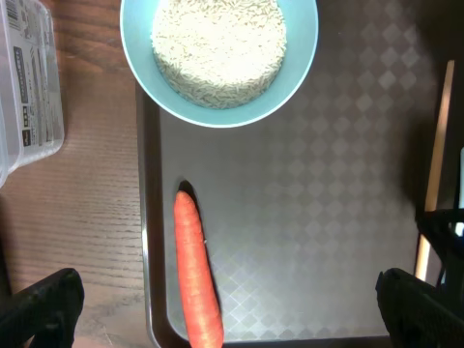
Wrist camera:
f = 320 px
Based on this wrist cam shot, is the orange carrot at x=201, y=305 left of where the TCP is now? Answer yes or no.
Yes
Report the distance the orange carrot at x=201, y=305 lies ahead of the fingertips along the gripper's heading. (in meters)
About 0.107 m along the axis.
